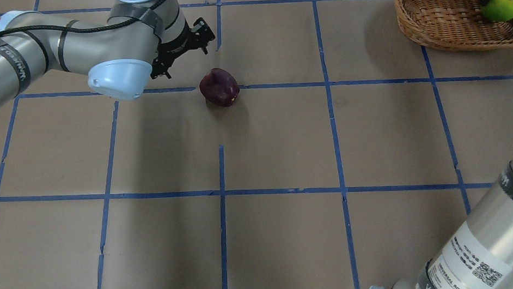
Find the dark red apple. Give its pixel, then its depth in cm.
(219, 88), 81.1 cm
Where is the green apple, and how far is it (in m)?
(505, 5), 0.825 m
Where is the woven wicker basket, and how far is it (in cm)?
(437, 5), 92.2 cm
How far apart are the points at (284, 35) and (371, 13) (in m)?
0.23
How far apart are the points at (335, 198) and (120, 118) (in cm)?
49.4
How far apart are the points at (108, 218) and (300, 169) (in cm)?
41.0
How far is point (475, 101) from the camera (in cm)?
83.5
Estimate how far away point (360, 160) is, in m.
0.80
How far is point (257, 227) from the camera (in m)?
0.75
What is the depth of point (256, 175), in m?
0.80
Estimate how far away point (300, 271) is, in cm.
71.7
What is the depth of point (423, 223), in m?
0.74
